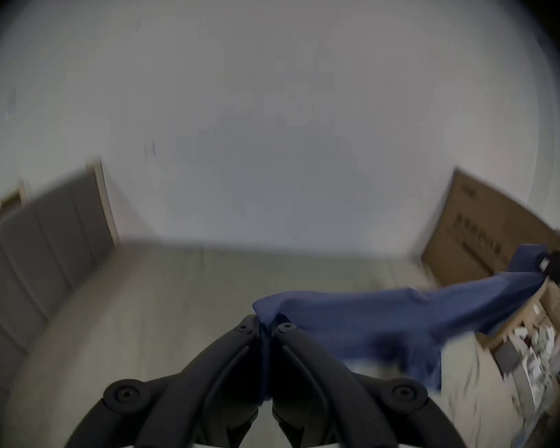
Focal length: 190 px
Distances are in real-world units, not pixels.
The point at (154, 89) lies at a distance from the point at (164, 121) of about 124 mm.
The actual distance between the point at (210, 108) and the point at (427, 200) is close to 923 mm.
distance from the point at (209, 209) to the point at (308, 234) is roughly 387 mm
From where the picture was taken, the point at (154, 89) is about 452 mm away.
The camera sees the point at (308, 234) at a depth of 756 mm.
In camera coordinates, the point at (427, 200) has a depth of 714 mm.
